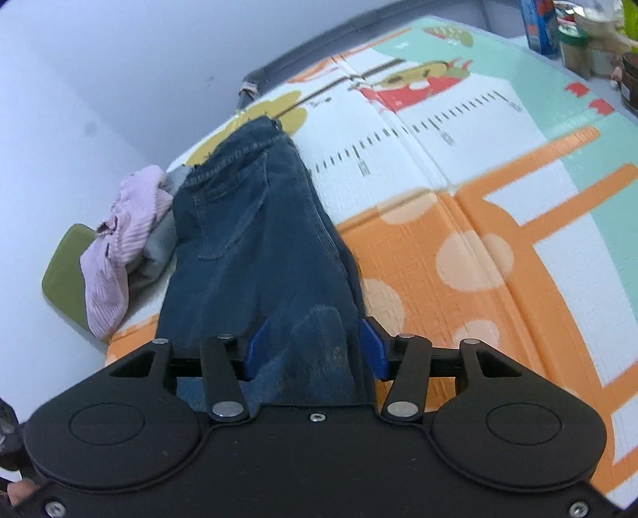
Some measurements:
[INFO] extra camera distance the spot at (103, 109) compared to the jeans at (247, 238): 1.08 m
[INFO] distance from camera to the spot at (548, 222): 0.19 m
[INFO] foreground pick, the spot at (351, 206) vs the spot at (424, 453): the spot at (424, 453)
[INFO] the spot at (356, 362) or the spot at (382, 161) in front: the spot at (356, 362)
